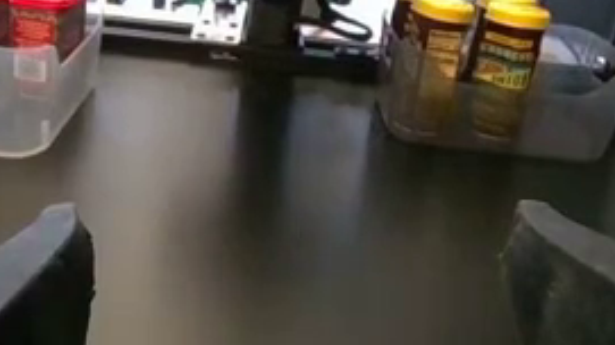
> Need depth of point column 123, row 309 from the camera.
Point column 123, row 309 sits about 36.7 cm away.
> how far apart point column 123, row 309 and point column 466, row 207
~26.1 cm
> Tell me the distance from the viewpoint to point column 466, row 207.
Approximately 52.8 cm.
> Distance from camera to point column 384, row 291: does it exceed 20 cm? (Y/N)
Y
